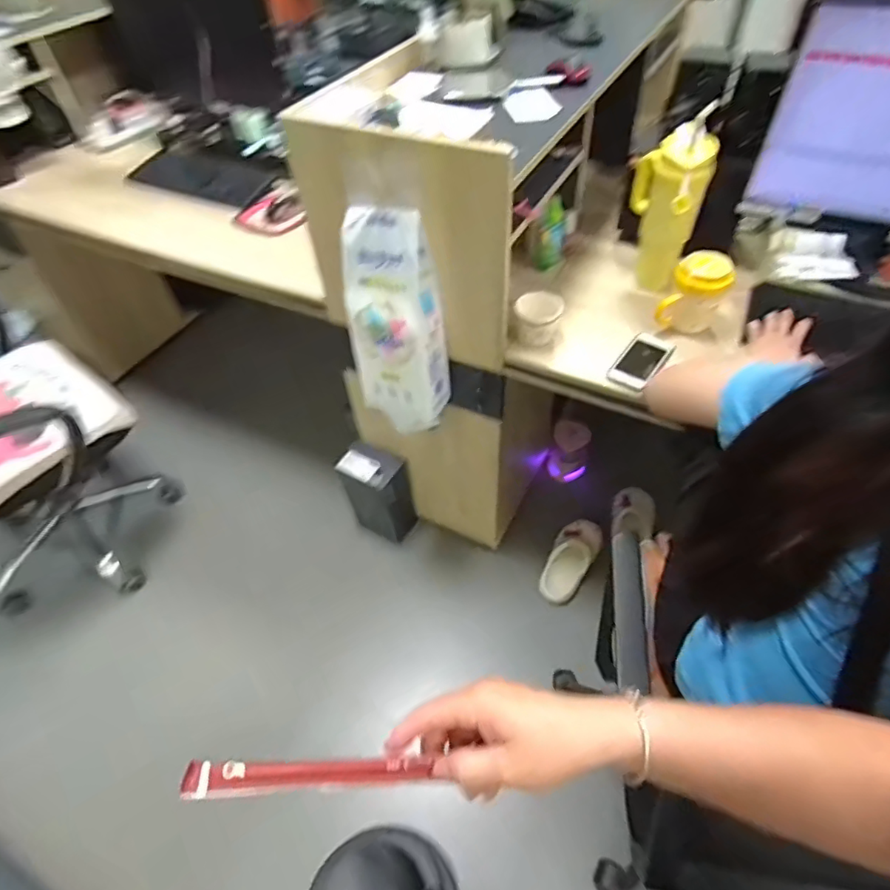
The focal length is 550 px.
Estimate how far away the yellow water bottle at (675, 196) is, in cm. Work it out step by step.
Edge pixels: (717, 99), (646, 291)
Real size ~ 36.8 cm
Apparent size = sqrt((717 - 646)**2 + (291 - 99)**2) = 205 px
Distance from the camera = focal length * real size / apparent size = 550 * 36.8 / 205 = 98.7 cm
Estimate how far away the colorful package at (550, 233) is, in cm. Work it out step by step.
Edge pixels: (555, 195), (548, 270)
Real size ~ 15.4 cm
Apparent size = sqrt((555 - 548)**2 + (270 - 195)**2) = 75 px
Distance from the camera = focal length * real size / apparent size = 550 * 15.4 / 75 = 112.9 cm
